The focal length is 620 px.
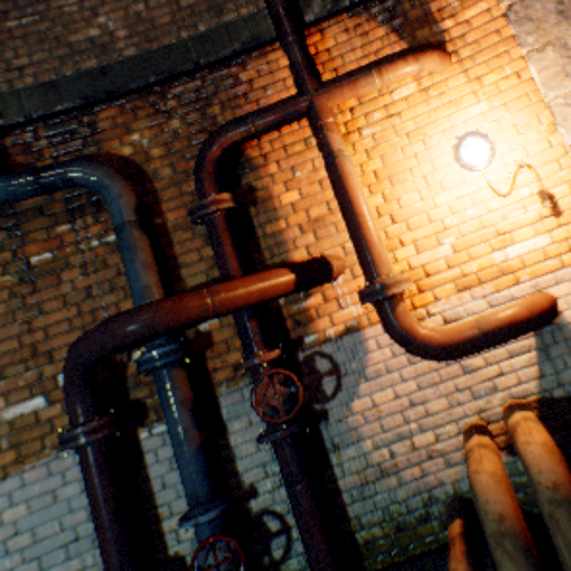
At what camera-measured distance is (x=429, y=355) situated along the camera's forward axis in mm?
4260

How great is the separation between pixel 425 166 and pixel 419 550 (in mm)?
2704

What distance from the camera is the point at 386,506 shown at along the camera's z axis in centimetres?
474

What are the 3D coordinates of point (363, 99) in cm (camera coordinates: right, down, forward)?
(63, -149, 472)

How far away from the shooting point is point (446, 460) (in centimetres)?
464

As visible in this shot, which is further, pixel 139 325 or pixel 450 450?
pixel 450 450

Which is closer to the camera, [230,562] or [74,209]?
[230,562]

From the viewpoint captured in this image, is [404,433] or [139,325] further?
[404,433]

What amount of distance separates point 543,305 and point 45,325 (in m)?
3.61

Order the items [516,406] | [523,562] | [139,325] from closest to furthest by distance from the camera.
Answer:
[523,562]
[139,325]
[516,406]

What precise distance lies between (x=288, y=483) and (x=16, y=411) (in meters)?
2.01

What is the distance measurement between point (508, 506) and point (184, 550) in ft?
8.03

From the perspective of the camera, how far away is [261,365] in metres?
4.56

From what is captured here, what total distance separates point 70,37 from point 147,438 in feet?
10.8

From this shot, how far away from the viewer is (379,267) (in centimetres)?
432

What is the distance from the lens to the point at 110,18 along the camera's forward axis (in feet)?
16.9

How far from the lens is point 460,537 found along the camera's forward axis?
12.9ft

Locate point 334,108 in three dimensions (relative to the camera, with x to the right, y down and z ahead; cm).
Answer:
(40, -143, 480)

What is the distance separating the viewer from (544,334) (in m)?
4.37

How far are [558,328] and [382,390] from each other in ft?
4.40

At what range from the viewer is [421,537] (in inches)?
185

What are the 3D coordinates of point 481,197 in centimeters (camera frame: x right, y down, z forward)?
(147, -66, 445)

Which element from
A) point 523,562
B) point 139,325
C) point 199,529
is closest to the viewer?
point 523,562
